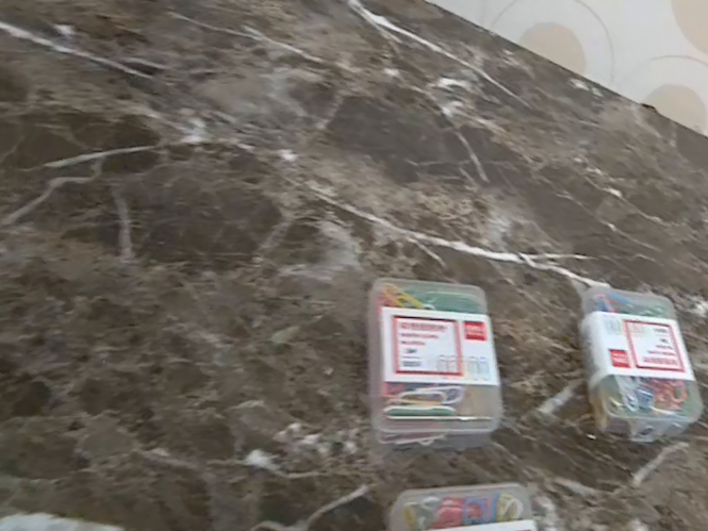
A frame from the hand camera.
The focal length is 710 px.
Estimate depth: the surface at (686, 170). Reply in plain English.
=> It's about 47.2 cm away.
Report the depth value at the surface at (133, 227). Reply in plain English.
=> That's 36.2 cm.
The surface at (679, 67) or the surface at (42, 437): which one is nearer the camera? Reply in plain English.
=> I'd say the surface at (42, 437).
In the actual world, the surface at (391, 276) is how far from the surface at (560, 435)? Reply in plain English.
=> 11.1 cm or so.
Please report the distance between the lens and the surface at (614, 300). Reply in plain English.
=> Looks like 34.9 cm.
